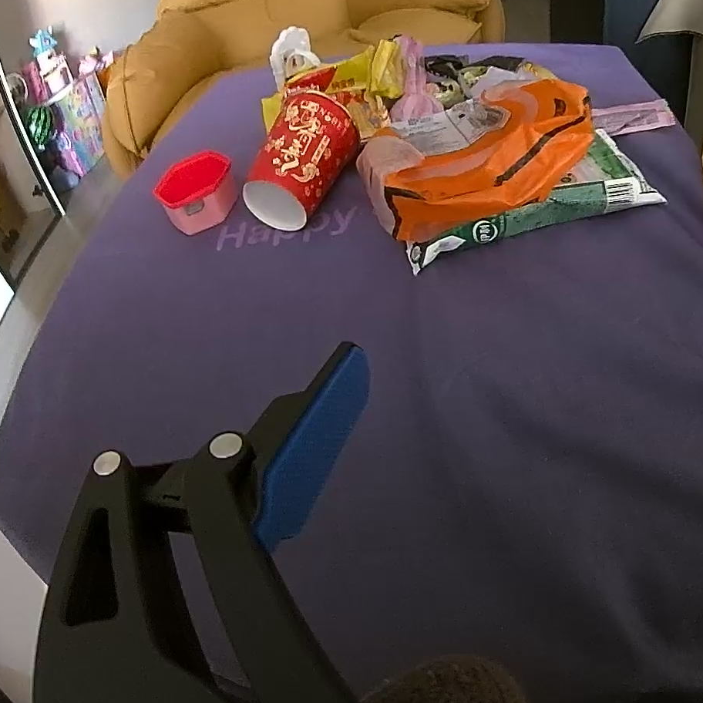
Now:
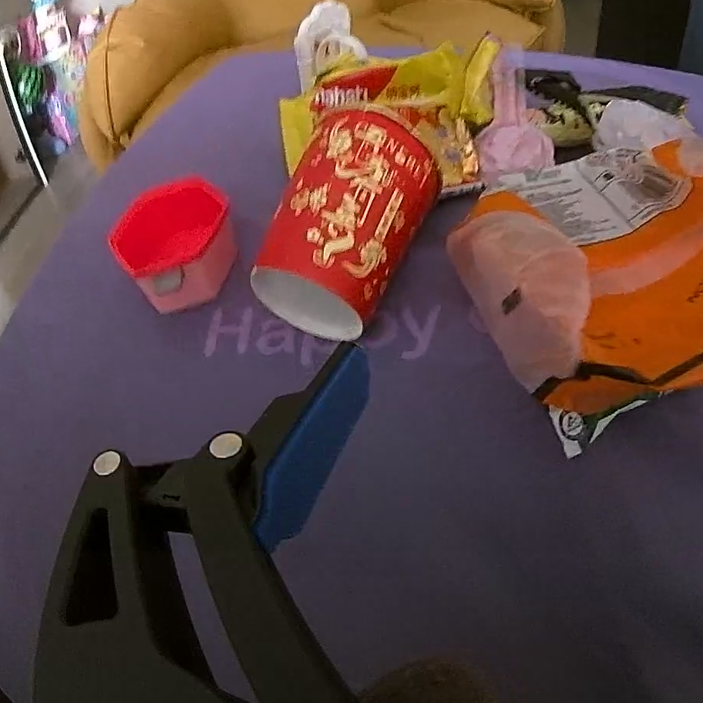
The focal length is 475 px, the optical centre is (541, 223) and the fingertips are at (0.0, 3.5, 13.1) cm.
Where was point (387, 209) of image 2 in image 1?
[319, 146]
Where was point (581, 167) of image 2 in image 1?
[448, 114]
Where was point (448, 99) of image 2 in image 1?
[368, 83]
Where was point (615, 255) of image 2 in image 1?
[452, 158]
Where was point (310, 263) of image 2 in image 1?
[274, 174]
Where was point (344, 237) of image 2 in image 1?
[293, 161]
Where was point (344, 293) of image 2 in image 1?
[293, 190]
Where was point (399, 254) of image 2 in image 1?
[330, 175]
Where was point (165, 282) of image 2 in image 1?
[192, 208]
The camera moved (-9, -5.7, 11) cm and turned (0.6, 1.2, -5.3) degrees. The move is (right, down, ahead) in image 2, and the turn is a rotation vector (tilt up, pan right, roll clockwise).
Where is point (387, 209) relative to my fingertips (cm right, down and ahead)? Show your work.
Same point in image 1: (319, 146)
Lens distortion: too large to triangulate
Depth by eye: about 18.1 cm
Right of the camera: about -6.1 cm
Down from the camera: about -0.5 cm
From the fingertips = (right, down, depth) - fingertips = (-6.1, -0.5, 18.1) - (0.0, 3.5, 13.1) = (-6.1, -4.0, 5.0) cm
If I closed now, would that point be between the fingertips? no
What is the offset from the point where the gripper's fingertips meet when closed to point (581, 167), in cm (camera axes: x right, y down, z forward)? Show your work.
Same point in image 1: (448, 114)
Lens distortion: small
With the camera's turn undone = (448, 114) rotated by (-0.6, -1.2, 5.3) degrees = (448, 110)
Shift in x = 448 - 581 = -133 px
Pixels from centre = 448 - 541 = -93 px
Depth = (focal length * move right - pixels from centre * move ahead) / shift = (475 * (-9) - (-93) * 11) / (-133) = (-4275 - (-1023)) / (-133) = -3252 / (-133) = 24.5 cm
Right of the camera = (x - centre x) * depth / focal length = (581 - 541) * 24.5 / 475 = 2.1 cm
Down from the camera = (y - centre y) * depth / focal length = (167 - 223) * 24.5 / 475 = -2.9 cm
From the fingertips = (right, down, depth) - fingertips = (2.1, -2.9, 24.5) - (0.0, 3.5, 13.1) = (2.1, -6.4, 11.4) cm
If I closed now, would that point be between the fingertips? no
